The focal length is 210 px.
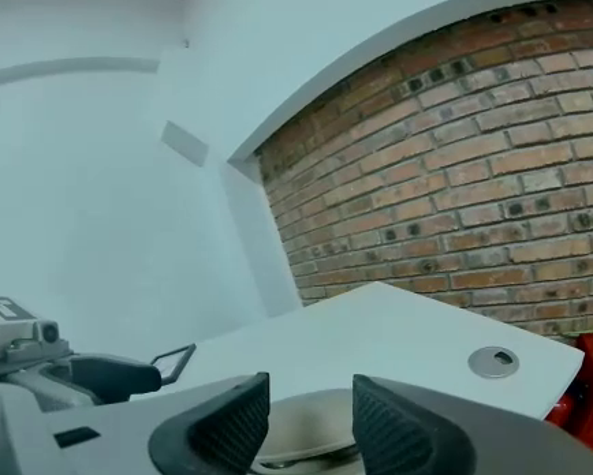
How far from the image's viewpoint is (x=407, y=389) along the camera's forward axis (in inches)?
2.72

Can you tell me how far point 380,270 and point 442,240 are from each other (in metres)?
0.23

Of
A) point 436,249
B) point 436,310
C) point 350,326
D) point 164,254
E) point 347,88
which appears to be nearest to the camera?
point 436,310

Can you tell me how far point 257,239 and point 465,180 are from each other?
80.0cm

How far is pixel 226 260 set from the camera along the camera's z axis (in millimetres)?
915

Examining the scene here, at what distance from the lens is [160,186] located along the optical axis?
816mm

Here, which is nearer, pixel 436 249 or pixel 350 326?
pixel 350 326

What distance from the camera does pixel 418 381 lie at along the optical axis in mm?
196

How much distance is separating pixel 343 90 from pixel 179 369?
0.99 metres

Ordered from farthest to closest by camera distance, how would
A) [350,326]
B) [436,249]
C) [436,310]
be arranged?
[436,249], [350,326], [436,310]

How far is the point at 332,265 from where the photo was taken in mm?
814

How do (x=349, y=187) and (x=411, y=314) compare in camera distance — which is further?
(x=349, y=187)

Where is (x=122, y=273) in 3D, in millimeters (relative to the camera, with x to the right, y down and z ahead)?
(-657, 110, 644)

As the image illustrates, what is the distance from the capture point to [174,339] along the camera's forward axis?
0.69m

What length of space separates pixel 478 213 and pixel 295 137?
0.71m

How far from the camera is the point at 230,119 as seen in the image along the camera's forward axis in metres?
0.84

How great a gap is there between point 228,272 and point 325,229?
0.47m

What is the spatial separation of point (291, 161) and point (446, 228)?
63.7 cm

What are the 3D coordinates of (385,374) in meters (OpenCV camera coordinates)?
(0.127, 0.191, 0.234)

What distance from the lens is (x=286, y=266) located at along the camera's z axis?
0.99m

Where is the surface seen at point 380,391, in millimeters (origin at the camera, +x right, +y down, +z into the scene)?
(38, 68, 72)

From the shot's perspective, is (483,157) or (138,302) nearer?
(483,157)

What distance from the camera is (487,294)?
1.445ft
